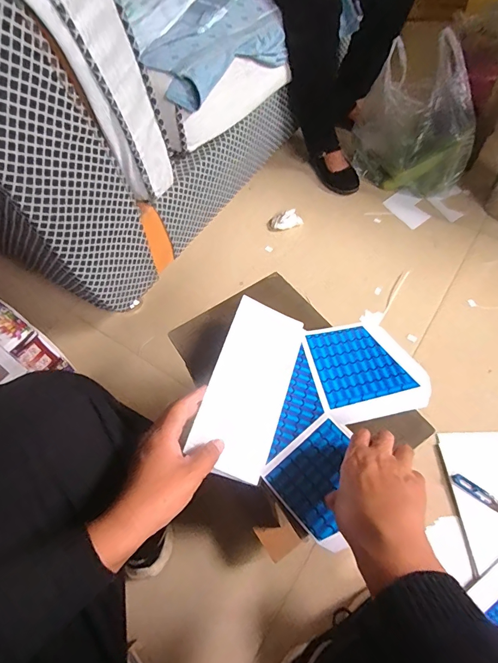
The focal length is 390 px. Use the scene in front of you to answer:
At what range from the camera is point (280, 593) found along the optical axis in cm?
68.3

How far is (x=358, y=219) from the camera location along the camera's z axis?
115.5 centimetres

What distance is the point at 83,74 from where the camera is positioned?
57.8 cm

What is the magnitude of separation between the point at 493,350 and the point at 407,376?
50.5cm

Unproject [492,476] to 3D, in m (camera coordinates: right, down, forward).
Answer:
(0.465, 0.276, 0.748)

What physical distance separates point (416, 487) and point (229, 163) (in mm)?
900

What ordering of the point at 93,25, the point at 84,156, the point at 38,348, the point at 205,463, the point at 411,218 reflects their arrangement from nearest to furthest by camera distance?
1. the point at 205,463
2. the point at 93,25
3. the point at 84,156
4. the point at 38,348
5. the point at 411,218

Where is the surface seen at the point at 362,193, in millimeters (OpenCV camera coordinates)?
(346, -420, 1193)

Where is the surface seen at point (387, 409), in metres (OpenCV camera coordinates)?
(0.174, 0.099, 0.495)

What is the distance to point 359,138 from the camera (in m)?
1.258

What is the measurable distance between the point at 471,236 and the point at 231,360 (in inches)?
35.42

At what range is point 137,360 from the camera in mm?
941

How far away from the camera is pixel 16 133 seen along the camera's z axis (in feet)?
1.781

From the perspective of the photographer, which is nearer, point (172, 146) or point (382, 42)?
point (172, 146)

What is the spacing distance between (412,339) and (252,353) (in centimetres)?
55.9

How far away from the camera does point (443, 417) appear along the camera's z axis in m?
0.821

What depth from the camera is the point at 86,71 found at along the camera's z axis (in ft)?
1.891

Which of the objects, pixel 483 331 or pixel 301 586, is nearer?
pixel 301 586

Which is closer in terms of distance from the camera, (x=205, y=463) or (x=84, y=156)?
(x=205, y=463)

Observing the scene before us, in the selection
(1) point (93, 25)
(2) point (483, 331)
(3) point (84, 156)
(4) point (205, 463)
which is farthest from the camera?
(2) point (483, 331)

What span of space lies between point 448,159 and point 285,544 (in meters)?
1.025

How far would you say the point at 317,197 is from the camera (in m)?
1.202

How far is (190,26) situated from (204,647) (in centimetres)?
120.8
